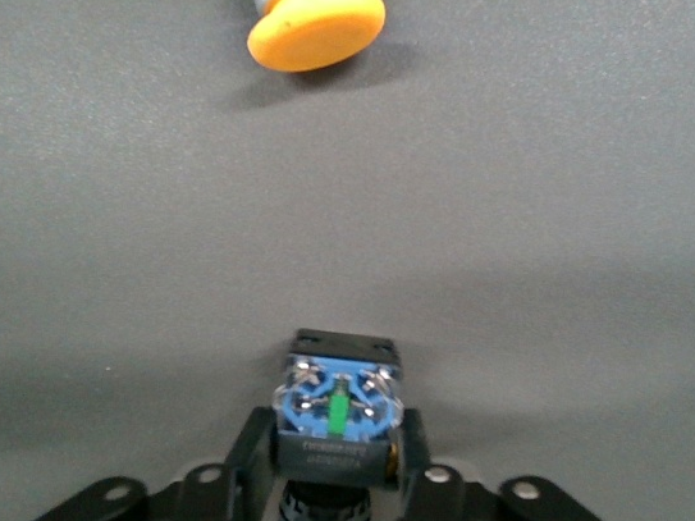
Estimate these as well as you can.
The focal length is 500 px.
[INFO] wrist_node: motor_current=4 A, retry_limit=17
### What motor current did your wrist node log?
The wrist node logged a motor current of 4 A.

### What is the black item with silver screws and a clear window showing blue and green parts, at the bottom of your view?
Part of a gripper

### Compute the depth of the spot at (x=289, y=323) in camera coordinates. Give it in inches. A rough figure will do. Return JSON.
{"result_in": 7}

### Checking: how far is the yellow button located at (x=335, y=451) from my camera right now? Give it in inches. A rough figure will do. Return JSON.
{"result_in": 5}

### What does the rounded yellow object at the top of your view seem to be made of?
Plastic, by the look of it

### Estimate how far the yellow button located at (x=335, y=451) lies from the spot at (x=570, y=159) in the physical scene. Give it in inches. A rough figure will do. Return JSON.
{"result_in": 5}

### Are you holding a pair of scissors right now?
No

